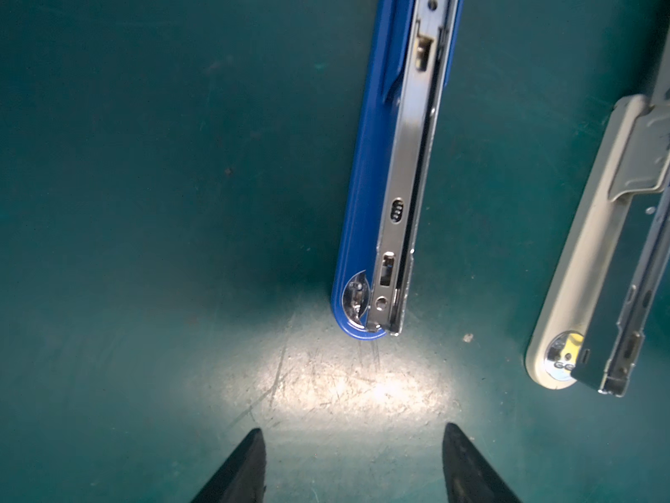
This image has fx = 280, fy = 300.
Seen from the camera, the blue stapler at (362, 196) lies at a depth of 13 cm.
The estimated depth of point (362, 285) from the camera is 13 cm.
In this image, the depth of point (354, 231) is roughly 13 cm.
